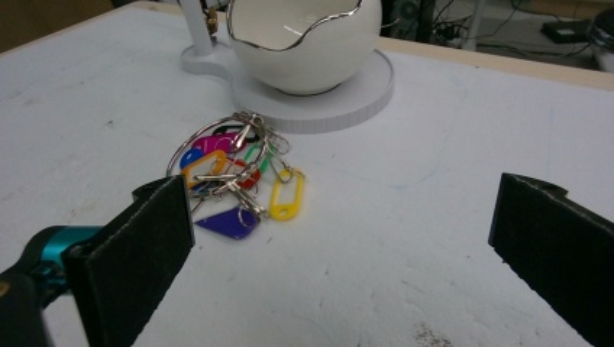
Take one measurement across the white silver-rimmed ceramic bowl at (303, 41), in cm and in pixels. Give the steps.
Real size ≈ 11.7 cm
Edges: (233, 47), (374, 47)
Apparent size = 374 - 233 = 141 px
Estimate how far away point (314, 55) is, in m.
0.24
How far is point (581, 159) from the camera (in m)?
0.23
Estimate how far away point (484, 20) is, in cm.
196.0
